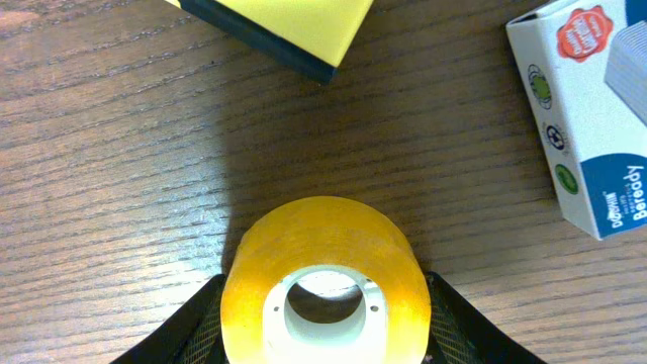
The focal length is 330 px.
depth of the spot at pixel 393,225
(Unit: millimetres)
88 millimetres
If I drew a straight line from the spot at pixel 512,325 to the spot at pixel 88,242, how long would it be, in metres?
0.130 metres
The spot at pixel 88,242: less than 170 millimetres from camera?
Yep
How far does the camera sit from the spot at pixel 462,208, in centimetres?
8.8 centimetres
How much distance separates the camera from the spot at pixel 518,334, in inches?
4.0 inches
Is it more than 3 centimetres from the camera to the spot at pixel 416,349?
Yep
